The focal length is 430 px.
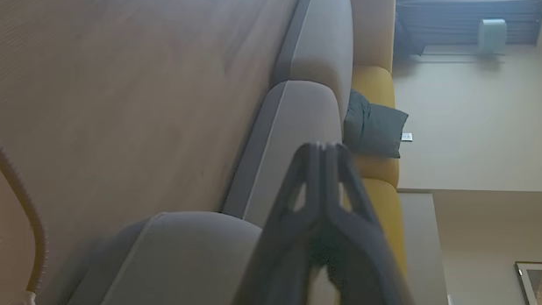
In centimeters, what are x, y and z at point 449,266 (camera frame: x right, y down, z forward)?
(96.7, 62.7, 230.5)

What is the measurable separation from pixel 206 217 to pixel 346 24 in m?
1.805

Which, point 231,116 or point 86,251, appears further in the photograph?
point 231,116

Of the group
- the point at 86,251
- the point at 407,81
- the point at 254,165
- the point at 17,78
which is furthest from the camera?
the point at 407,81

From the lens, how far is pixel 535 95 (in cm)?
285.2

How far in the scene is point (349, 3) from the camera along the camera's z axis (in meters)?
2.494

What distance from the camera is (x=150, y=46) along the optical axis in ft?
3.227

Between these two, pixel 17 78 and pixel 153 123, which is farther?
pixel 153 123

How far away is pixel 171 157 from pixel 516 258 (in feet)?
6.747

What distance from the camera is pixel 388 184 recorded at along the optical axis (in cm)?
209.8

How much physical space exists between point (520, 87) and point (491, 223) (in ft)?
3.805

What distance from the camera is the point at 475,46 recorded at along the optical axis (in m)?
3.377

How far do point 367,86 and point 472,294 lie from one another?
129.4cm

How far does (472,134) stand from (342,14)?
1183mm

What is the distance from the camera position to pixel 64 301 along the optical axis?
0.767 meters

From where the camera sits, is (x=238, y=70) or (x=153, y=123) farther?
(x=238, y=70)

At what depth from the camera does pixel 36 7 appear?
66.2 centimetres

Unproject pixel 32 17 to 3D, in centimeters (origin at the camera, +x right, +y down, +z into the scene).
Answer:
(-34.6, -19.9, 65.8)

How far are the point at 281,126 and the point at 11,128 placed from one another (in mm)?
1032

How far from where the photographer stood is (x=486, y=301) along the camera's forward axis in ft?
7.004

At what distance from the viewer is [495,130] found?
265.3cm

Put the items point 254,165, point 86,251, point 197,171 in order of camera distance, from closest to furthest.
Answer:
point 86,251 → point 197,171 → point 254,165

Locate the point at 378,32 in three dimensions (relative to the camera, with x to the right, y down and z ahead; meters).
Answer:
(0.691, -0.776, 2.677)
